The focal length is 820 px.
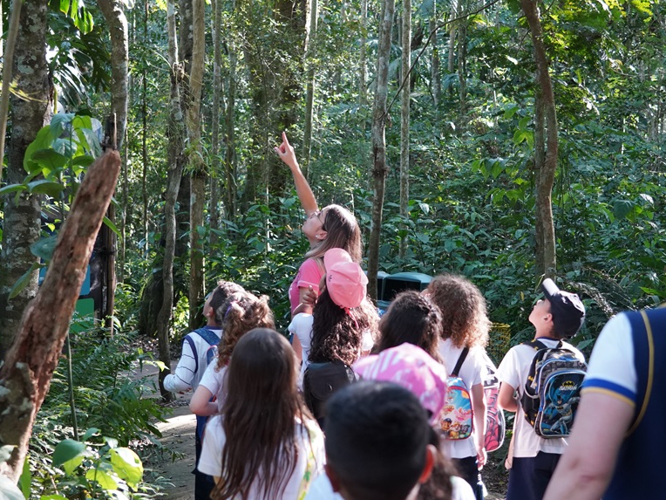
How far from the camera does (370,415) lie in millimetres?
1777

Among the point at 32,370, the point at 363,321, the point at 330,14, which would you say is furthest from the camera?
the point at 330,14

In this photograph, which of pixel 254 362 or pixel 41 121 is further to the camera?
pixel 41 121

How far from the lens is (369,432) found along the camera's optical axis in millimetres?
1772

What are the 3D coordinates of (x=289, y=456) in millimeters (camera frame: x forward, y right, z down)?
(3067, -161, 773)

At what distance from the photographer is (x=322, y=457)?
3.19 metres

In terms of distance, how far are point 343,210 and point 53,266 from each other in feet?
7.95

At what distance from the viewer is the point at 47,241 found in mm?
3534

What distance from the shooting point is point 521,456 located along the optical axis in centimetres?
436

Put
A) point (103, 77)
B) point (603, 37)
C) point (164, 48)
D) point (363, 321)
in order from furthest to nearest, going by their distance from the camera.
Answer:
point (164, 48), point (103, 77), point (603, 37), point (363, 321)

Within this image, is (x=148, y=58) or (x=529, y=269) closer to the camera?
(x=529, y=269)

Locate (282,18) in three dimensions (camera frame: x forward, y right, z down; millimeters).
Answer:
(12056, -750, -3404)

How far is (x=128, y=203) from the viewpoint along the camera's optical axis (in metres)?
20.2

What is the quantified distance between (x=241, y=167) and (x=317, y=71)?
4237 millimetres

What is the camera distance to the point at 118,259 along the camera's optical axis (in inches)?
745

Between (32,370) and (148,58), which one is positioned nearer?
(32,370)

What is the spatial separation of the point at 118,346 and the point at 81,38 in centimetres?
467

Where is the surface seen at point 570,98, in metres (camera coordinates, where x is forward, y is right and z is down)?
(7.98, 2.34, -1.50)

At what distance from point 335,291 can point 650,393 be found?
8.09 ft

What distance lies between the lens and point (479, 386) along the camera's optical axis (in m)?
4.35

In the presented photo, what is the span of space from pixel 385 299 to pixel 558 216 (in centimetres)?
248

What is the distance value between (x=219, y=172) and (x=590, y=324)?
19.0 ft

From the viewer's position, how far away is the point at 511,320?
30.7ft
